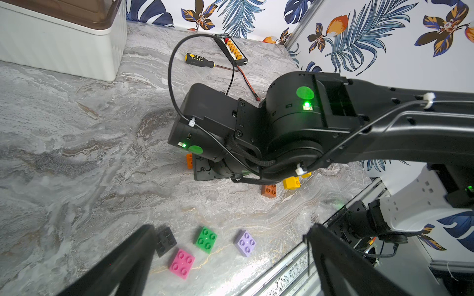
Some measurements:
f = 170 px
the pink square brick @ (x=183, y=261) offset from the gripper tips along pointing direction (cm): 10.2
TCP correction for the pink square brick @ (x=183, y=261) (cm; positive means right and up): -8.5, -21.3
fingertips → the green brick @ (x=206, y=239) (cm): 25.2
